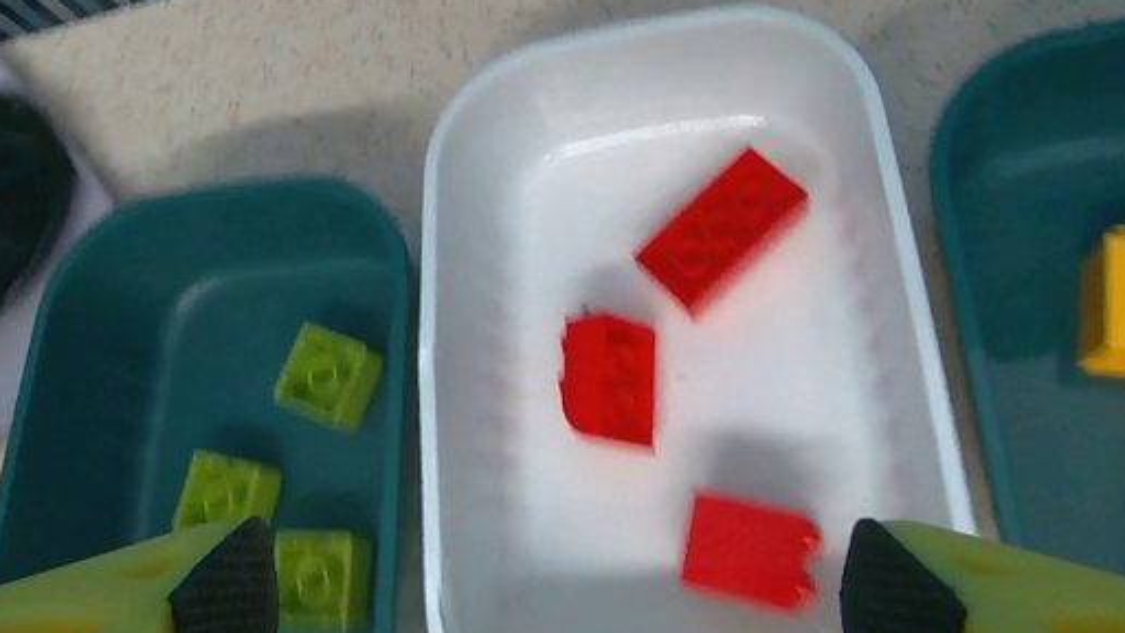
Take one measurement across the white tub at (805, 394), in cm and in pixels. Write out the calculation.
Real span ≈ 16.5 cm
Edges: (420, 384), (943, 384)
Span in the image = 943 − 420 = 523 px
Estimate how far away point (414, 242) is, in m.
0.38
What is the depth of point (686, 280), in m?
0.33
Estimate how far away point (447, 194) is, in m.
0.33
